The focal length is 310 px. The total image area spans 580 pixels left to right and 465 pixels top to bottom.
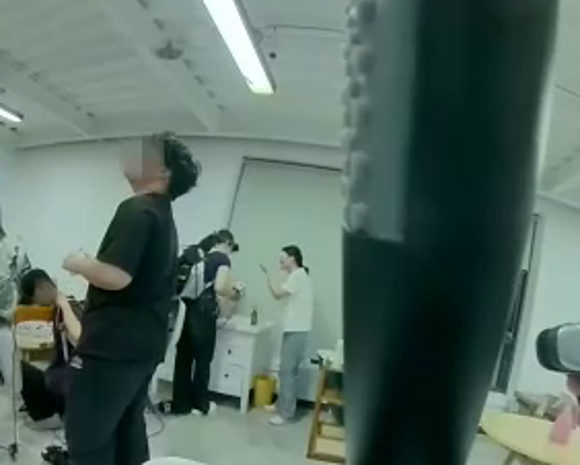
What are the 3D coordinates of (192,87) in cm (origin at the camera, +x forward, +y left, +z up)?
(294.8, 90.0, 131.5)

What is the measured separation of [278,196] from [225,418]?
2308 millimetres

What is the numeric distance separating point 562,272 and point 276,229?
126.50 inches

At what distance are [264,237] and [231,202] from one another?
532 mm

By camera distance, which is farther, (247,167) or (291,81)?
(247,167)

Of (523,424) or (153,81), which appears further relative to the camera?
(153,81)

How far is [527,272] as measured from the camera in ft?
9.046

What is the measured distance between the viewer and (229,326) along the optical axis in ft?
8.859

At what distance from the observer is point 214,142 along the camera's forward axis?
3.836 m

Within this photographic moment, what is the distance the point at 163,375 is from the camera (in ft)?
8.808

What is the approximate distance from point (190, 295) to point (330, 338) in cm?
144.0

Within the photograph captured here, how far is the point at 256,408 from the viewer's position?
8.475 ft

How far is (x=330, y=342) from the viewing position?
3028 millimetres

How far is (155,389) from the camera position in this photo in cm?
261.5

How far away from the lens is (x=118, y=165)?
3955 millimetres

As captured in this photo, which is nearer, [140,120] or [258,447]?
[258,447]

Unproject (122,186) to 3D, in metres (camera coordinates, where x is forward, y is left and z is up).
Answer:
(3.866, 1.993, 0.616)
